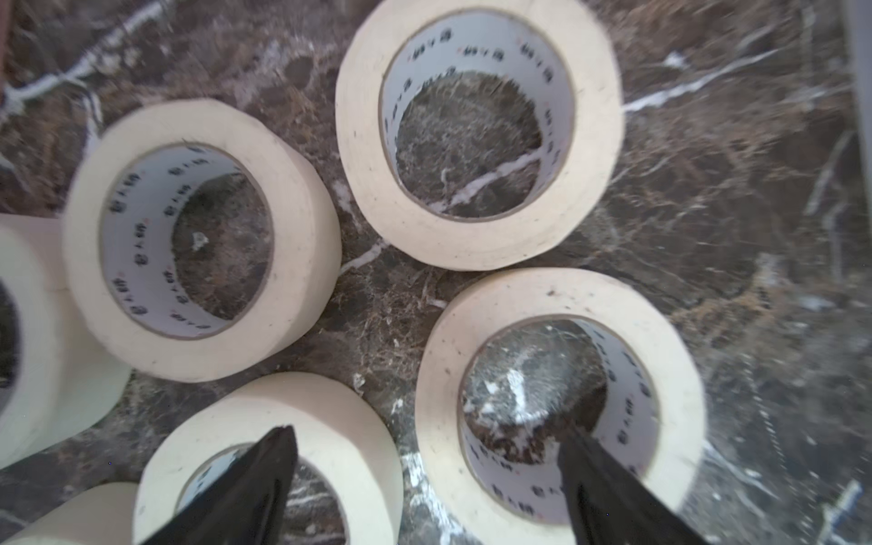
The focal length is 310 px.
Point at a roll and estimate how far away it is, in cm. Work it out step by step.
Position in the image: (177, 144)
Edges: (133, 113), (259, 360)
Apparent size = √((259 - 133)² + (360 - 113)²) = 277 px
True size ≈ 11.1 cm
Depth = focal length · true size / apparent size = 310 · 11.1 / 277 = 12.4 cm
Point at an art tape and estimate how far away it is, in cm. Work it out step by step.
Position in the image: (540, 42)
Edges: (338, 135), (622, 135)
Apparent size = 622 - 338 = 284 px
True size ≈ 11.4 cm
Depth = focal length · true size / apparent size = 310 · 11.4 / 284 = 12.4 cm
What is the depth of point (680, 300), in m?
0.153
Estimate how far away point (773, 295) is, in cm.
15.0
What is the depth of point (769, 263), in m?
0.150
